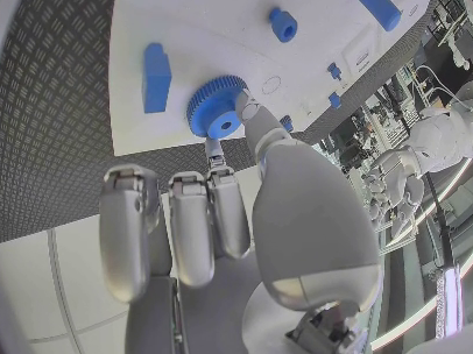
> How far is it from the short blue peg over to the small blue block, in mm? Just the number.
69
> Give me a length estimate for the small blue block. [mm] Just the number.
31
